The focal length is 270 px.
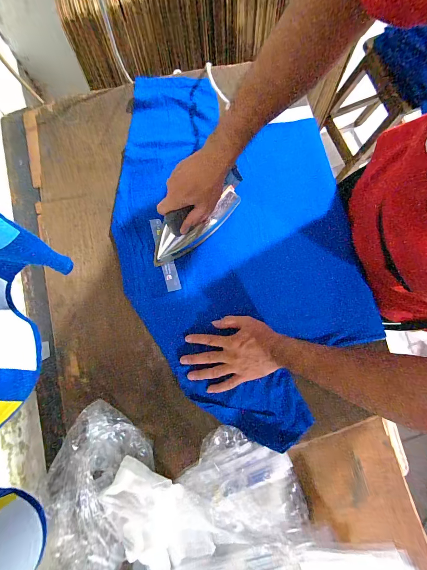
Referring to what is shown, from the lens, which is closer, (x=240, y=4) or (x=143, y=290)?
(x=143, y=290)

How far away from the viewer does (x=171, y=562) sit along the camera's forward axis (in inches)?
16.97

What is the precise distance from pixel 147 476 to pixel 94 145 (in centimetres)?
63.3

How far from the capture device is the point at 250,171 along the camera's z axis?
0.56m

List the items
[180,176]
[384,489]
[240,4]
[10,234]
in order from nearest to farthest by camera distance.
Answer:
[10,234] → [180,176] → [384,489] → [240,4]

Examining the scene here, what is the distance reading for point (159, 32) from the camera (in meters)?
0.66

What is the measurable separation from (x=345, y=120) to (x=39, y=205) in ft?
5.32

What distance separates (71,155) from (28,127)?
0.12m

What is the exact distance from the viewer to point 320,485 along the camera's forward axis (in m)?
0.47

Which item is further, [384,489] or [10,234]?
[384,489]

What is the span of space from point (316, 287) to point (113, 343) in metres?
0.42

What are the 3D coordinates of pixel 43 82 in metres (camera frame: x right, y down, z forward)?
(-0.522, -0.622, 0.818)

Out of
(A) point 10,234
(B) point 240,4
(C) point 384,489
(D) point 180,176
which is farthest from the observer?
(B) point 240,4

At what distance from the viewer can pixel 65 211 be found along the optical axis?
0.54m

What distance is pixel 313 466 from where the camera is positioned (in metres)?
0.48

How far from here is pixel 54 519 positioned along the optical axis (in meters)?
0.38

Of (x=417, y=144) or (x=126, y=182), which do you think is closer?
(x=417, y=144)

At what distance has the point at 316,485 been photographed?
472 mm

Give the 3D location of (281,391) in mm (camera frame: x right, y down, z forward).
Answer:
(128, 201, 502)

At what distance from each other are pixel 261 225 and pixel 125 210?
28.1 centimetres

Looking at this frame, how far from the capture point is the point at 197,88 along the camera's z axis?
1.894ft

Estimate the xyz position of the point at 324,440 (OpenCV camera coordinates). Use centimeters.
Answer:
(20.2, 28.0, 48.4)

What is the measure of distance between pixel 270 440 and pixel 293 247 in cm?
36.6
